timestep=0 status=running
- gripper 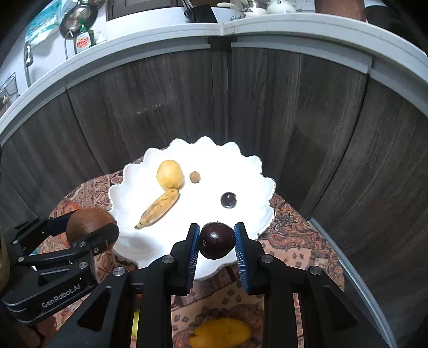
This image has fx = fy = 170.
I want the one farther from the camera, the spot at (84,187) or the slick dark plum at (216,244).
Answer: spot at (84,187)
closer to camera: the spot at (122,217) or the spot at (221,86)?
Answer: spot at (122,217)
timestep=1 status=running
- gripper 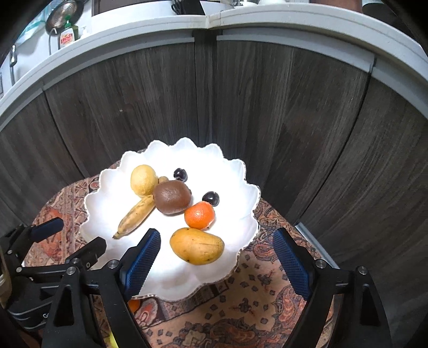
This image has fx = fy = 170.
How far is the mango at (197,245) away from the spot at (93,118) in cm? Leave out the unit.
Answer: 38.7
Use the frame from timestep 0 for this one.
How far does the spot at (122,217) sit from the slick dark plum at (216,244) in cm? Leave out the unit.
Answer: 22.7
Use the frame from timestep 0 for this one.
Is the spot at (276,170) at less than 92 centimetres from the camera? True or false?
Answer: true
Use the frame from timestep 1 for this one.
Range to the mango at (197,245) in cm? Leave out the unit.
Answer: 20.4
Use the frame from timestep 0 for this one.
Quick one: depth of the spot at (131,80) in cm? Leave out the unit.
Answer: 31.3
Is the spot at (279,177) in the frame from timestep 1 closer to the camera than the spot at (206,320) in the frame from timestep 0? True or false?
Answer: false
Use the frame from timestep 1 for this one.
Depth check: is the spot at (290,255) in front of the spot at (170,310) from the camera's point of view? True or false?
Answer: true
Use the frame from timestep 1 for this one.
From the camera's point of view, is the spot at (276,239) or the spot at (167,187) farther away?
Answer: spot at (167,187)
